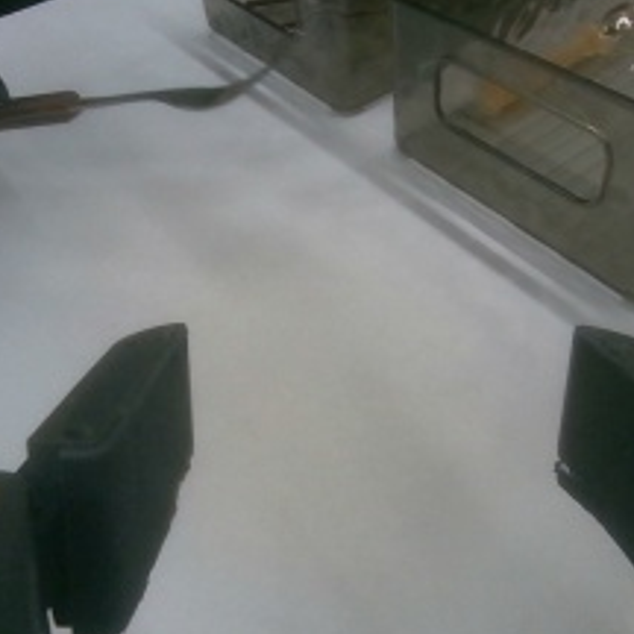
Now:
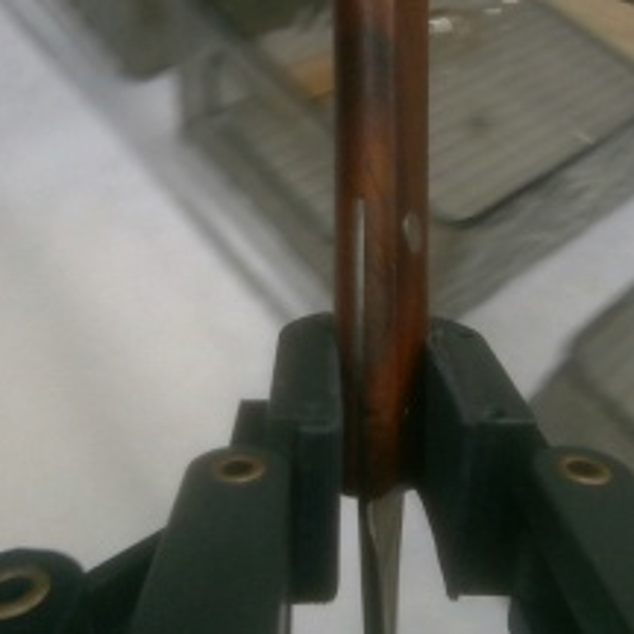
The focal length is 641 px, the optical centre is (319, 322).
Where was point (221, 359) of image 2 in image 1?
[481, 331]
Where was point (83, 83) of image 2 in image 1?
[303, 126]
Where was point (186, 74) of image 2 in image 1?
[403, 94]
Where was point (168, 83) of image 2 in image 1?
[376, 114]
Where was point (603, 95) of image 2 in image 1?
out of view
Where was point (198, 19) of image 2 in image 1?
[425, 29]
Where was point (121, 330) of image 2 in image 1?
[382, 315]
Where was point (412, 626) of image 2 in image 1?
out of view
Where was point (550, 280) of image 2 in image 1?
out of view
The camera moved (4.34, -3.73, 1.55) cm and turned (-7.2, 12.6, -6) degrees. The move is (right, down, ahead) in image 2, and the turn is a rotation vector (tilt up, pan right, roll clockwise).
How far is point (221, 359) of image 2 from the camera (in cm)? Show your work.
In image 1: (481, 331)
Lens distortion: small
With the camera's turn undone = (481, 331) rotated by (7.2, -12.6, 6) degrees = (340, 260)
Disparity in x = 340 − 221 = 119 px
Pixels from centre = 340 − 319 = 21 px
Depth = (focal length × move right − pixels from centre × move ahead) ÷ disparity = (641 × 4.34 − 21 × 1.55) ÷ 119 = (2781.94 − 32.55) ÷ 119 = 2749.39 ÷ 119 = 23.1 cm
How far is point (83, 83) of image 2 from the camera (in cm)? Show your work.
In image 1: (303, 126)
Lens distortion: small
With the camera's turn undone = (303, 126) rotated by (7.2, -12.6, 6) degrees = (182, 18)
Disparity in x = 182 − 83 = 99 px
Pixels from centre = 182 − 319 = -137 px
Depth = (focal length × move right − pixels from centre × move ahead) ÷ disparity = (641 × 4.34 − (-137) × 1.55) ÷ 99 = (2781.94 − (-212.35)) ÷ 99 = 2994.29 ÷ 99 = 30.2 cm
